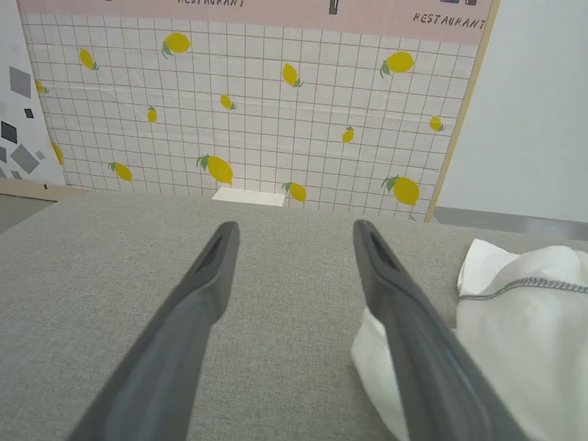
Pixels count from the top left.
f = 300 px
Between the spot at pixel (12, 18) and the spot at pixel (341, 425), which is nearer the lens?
The spot at pixel (341, 425).
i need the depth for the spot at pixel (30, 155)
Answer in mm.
990mm.
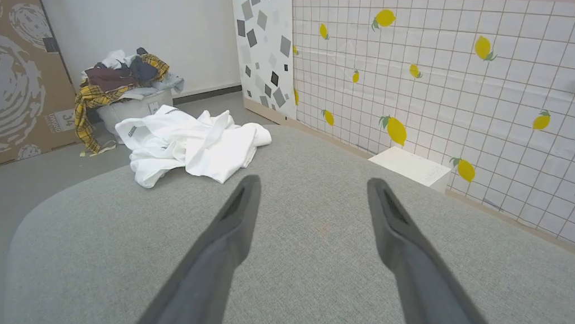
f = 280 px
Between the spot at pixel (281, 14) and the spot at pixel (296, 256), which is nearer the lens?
The spot at pixel (296, 256).
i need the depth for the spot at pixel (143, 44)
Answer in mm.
1718mm.
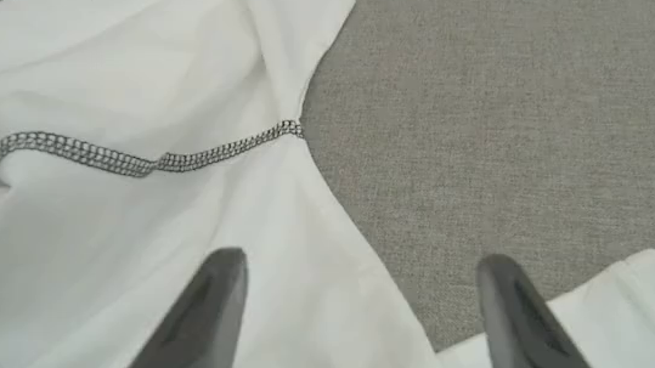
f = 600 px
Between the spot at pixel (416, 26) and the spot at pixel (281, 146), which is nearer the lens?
The spot at pixel (281, 146).
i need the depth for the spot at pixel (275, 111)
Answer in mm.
264mm.
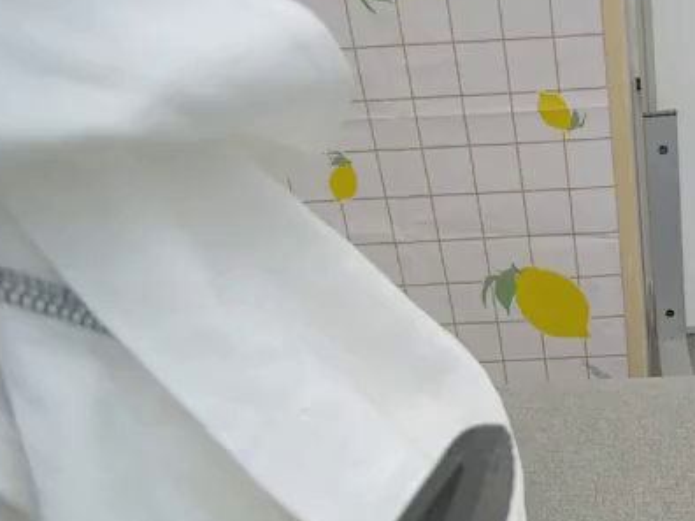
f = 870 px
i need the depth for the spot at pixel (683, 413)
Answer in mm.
410mm.
